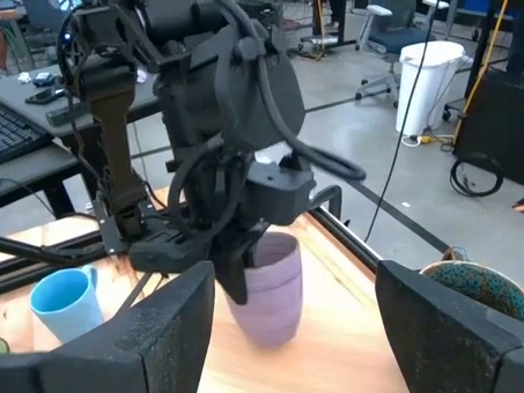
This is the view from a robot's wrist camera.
If I'm facing the camera, should I look to my left or right of the teal mug located at x=466, y=276 to find the ribbed lilac mug located at x=268, y=318? -> right
Sliding the teal mug located at x=466, y=276 straight sideways in the image until it meets the ribbed lilac mug located at x=268, y=318, which direction would it travel: right or left? -> left
